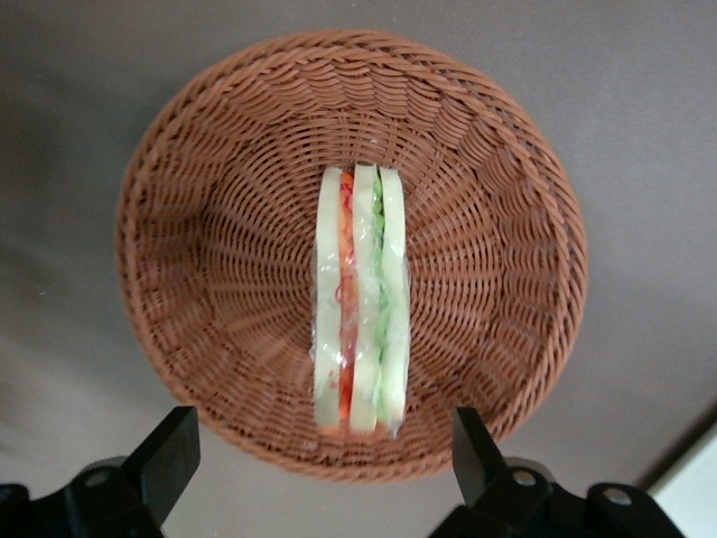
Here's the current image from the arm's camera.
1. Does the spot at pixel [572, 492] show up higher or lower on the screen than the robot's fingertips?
lower
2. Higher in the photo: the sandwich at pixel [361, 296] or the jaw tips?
the sandwich at pixel [361, 296]
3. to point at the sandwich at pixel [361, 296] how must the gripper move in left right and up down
right 1.2 cm and up 3.0 cm
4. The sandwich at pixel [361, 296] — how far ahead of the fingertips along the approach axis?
6.9 cm
